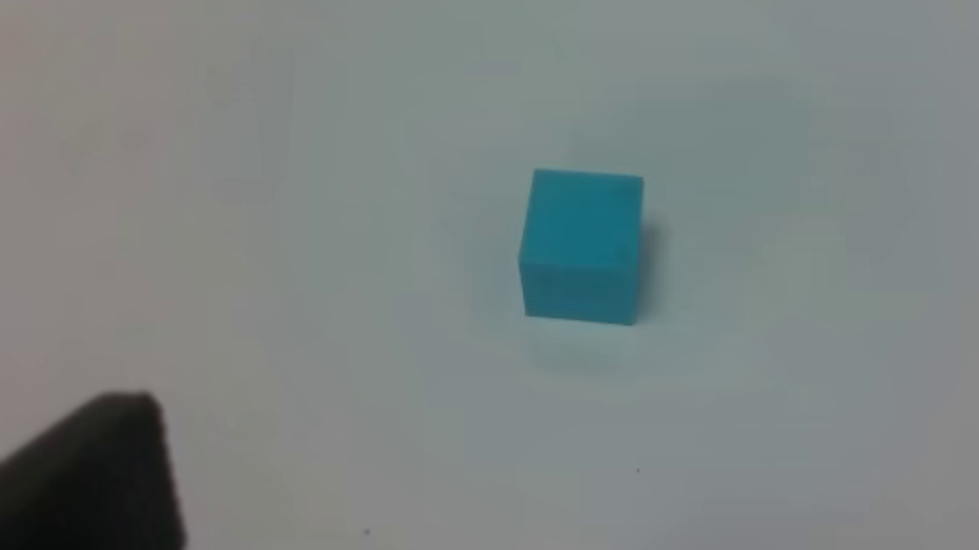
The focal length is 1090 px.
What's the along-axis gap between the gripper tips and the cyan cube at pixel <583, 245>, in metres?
Approximately 0.254 m
